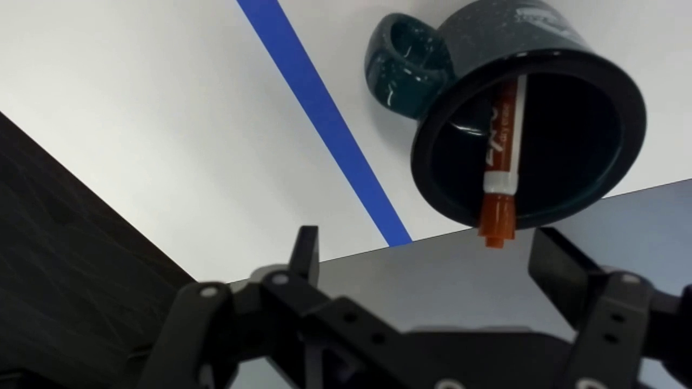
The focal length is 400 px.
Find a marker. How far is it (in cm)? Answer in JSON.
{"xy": [500, 180], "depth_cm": 20.6}
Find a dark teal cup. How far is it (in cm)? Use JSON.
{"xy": [560, 163], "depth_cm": 21.0}
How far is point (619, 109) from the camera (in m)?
0.170
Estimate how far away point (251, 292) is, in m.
0.116
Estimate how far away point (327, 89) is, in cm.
27.9
